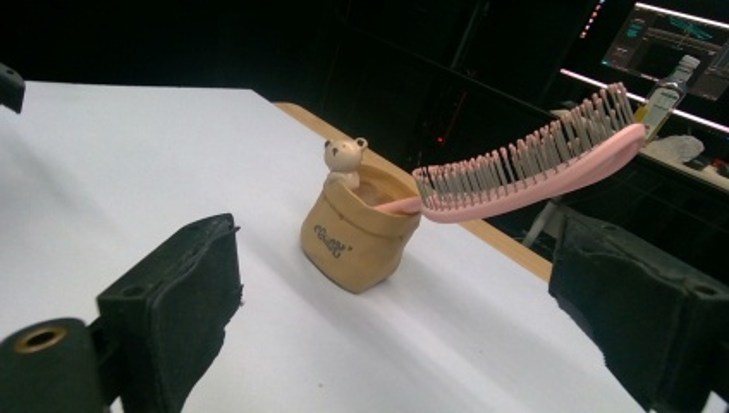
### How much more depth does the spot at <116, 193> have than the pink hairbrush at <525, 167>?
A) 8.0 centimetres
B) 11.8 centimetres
B) 11.8 centimetres

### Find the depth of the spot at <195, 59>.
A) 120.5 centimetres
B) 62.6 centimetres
A) 120.5 centimetres

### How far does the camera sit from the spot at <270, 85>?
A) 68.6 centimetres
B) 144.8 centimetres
B) 144.8 centimetres

